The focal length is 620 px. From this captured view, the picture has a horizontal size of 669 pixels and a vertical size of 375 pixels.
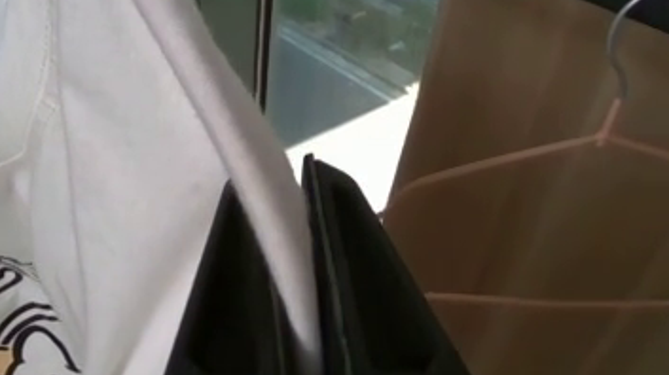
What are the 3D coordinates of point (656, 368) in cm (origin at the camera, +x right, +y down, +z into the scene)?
(31.8, 18.1, 65.3)

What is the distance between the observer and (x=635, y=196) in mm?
586

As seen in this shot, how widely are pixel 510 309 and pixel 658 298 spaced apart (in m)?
0.152

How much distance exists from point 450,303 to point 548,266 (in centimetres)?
19.1

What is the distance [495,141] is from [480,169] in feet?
0.145

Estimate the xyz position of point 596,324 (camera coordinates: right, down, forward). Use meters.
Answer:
(0.283, 0.151, 0.709)

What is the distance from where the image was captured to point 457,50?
655 millimetres

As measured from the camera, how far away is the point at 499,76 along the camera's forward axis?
636 millimetres

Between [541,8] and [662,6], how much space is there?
10.03 inches

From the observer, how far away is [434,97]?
2.299ft

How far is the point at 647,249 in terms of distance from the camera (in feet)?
2.013

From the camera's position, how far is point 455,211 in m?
0.760

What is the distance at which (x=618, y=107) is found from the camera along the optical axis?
54.8cm

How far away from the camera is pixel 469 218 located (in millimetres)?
762

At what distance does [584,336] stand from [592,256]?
128 mm

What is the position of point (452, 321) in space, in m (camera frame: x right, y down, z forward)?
(0.154, 0.179, 0.843)

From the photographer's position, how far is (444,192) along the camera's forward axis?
0.750 meters

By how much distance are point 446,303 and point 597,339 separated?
0.617 ft
